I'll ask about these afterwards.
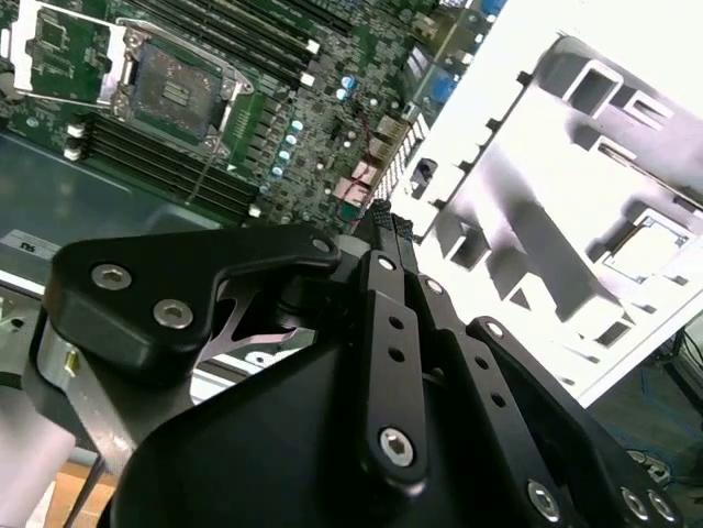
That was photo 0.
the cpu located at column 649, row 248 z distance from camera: 38.1 centimeters
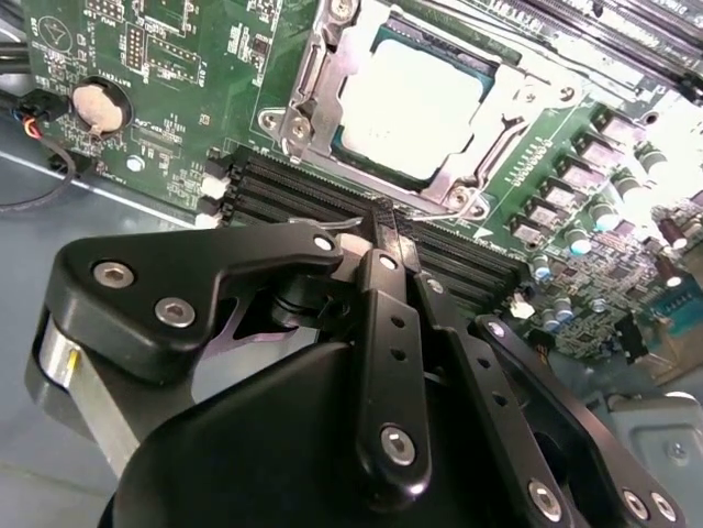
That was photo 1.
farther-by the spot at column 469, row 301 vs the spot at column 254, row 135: 4.2 centimeters
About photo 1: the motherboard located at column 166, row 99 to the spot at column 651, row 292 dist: 23.3 centimeters
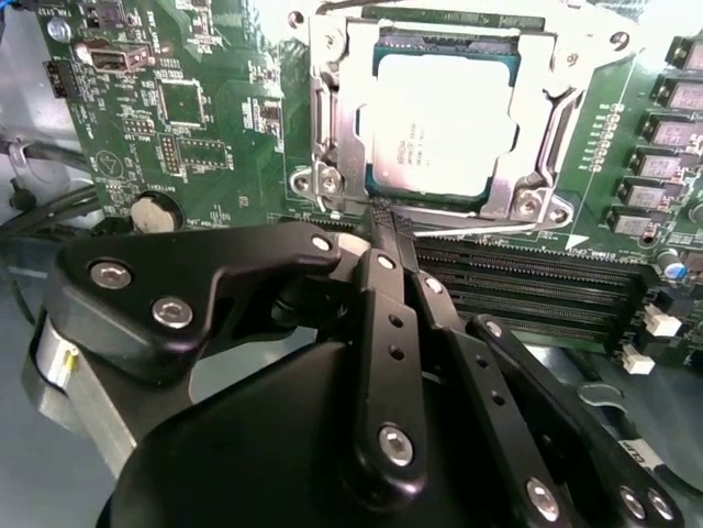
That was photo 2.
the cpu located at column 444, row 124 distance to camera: 13.7 centimeters
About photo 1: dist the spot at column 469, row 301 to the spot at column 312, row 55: 13.7 centimeters
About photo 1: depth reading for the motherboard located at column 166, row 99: 17.4 centimeters
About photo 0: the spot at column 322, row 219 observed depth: 37.9 centimeters
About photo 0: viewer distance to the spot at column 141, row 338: 6.7 centimeters
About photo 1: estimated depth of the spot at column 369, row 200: 19.3 centimeters
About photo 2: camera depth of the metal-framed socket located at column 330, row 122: 14.6 centimeters
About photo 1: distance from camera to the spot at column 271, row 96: 16.6 centimeters
